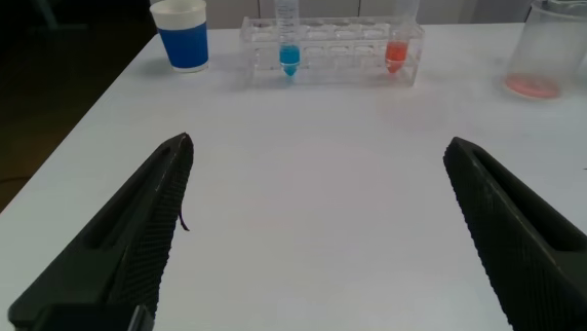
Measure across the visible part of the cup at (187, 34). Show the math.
Actual size ≈ 6.3 cm
Endpoints: (161, 35), (206, 34)
Size in the image = √((206 - 161)² + (35 - 34)²) = 45 px
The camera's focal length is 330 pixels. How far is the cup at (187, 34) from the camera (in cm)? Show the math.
Depth = focal length · actual size / size in the image = 330 · 6.3 / 45 = 46.2 cm
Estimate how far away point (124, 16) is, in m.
3.074
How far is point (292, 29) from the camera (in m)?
0.445
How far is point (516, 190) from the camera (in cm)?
8.6
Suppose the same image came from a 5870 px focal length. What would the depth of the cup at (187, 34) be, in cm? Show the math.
Depth = focal length · actual size / size in the image = 5870 · 6.3 / 45 = 821.8 cm
